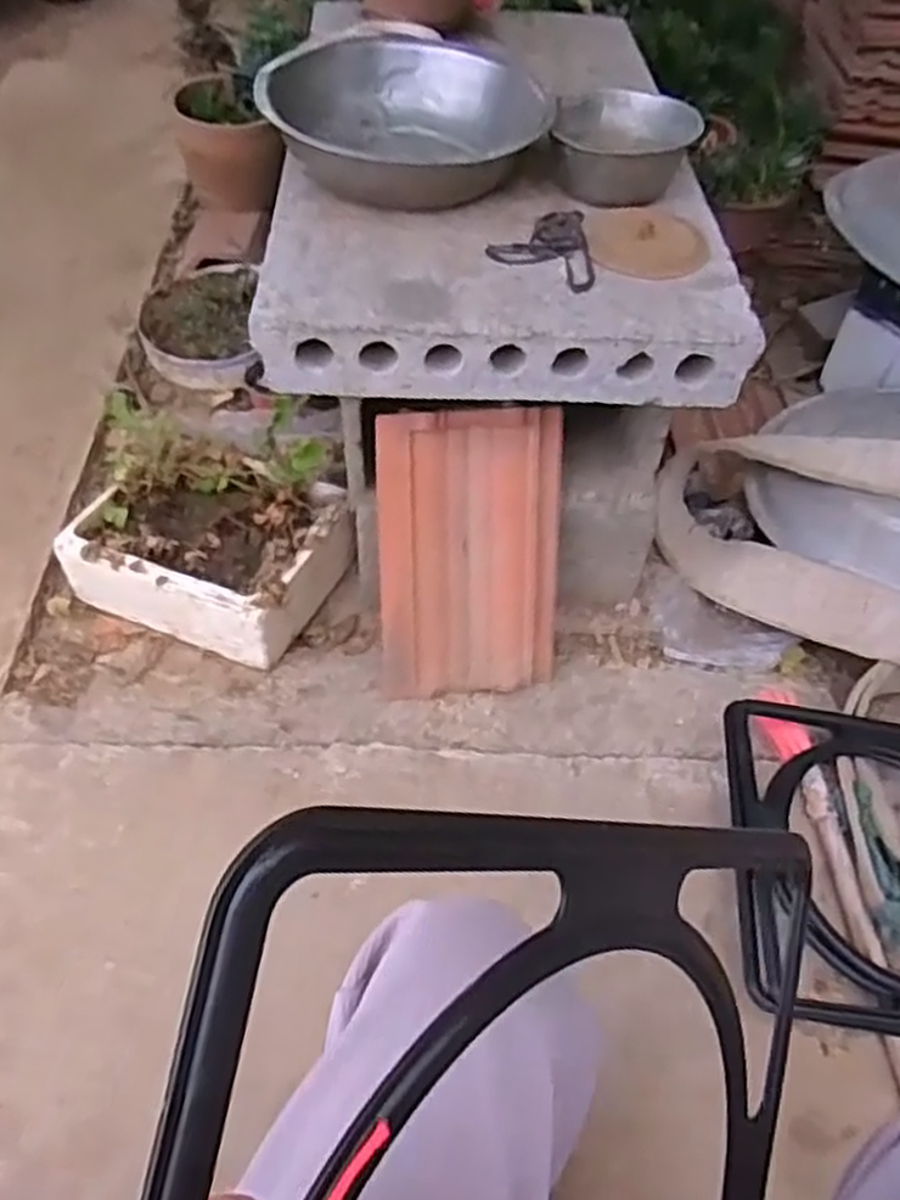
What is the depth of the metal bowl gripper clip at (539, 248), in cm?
93.1
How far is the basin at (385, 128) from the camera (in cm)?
101.6
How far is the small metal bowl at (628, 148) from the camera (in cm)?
99.7
